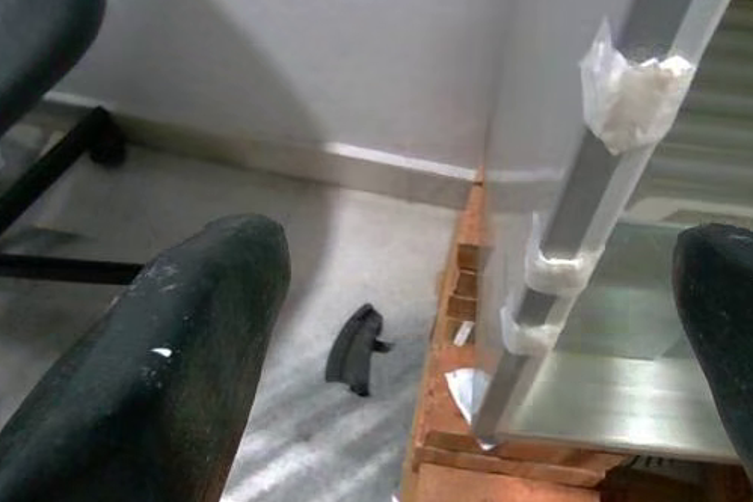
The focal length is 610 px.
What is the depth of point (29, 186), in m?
0.845
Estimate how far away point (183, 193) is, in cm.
95.8
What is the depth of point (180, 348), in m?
0.062
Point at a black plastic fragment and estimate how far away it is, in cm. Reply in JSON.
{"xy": [353, 352], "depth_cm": 83.9}
